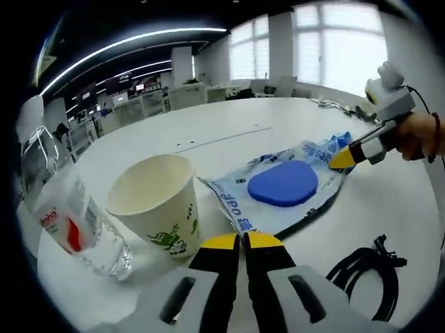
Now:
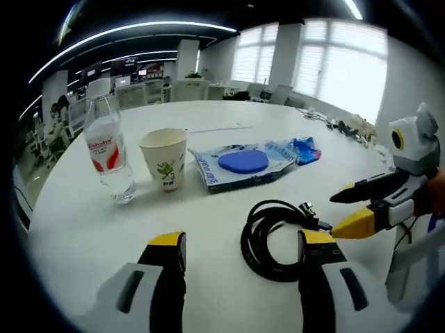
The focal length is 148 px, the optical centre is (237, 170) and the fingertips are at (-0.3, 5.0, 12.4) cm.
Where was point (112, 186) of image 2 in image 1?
[96, 265]
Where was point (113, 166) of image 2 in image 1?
[81, 247]
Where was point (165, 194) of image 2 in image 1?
[178, 262]
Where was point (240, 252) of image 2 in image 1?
out of view
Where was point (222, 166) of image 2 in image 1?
[256, 197]
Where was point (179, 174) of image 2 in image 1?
[193, 236]
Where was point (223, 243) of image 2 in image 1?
out of view
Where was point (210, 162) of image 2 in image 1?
[237, 195]
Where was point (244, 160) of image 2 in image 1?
[286, 183]
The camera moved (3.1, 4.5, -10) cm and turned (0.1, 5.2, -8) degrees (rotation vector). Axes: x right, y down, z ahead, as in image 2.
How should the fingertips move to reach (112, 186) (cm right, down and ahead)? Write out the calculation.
Same point in image 1: (96, 265)
Lens distortion: too large to triangulate
Depth ≈ 14.8 cm
Right of the camera ≈ -17.2 cm
Down from the camera ≈ 2.1 cm
Offset = (right, down, depth) - fingertips = (-17.2, 2.1, 14.8) - (-0.3, 5.0, 12.4) = (-16.9, -2.9, 2.4) cm
Between the fingers? no
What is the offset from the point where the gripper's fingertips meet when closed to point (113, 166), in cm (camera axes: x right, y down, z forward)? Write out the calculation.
Same point in image 1: (81, 247)
Lens distortion: too large to triangulate
Depth ≈ 13.7 cm
Right of the camera ≈ -15.7 cm
Down from the camera ≈ -0.5 cm
Offset = (right, down, depth) - fingertips = (-15.7, -0.5, 13.7) - (-0.3, 5.0, 12.4) = (-15.4, -5.5, 1.3) cm
Between the fingers? no
